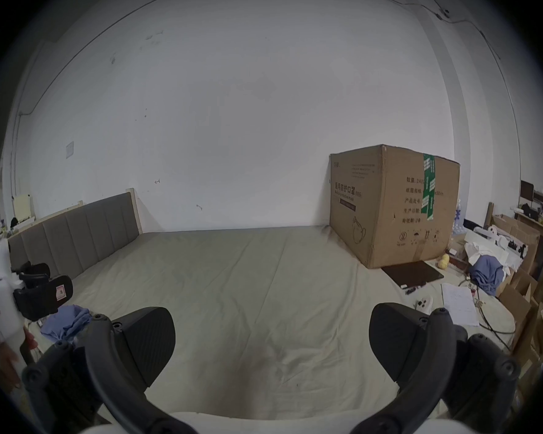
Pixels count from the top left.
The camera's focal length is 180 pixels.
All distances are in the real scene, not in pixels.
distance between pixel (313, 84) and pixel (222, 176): 35.0 inches
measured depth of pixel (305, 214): 47.3 inches
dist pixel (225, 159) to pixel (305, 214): 26.0 inches
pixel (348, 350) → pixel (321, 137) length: 44.5 inches
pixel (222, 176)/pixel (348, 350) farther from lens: Pixel (222, 176)
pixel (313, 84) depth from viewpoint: 36.9 inches
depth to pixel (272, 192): 45.6 inches
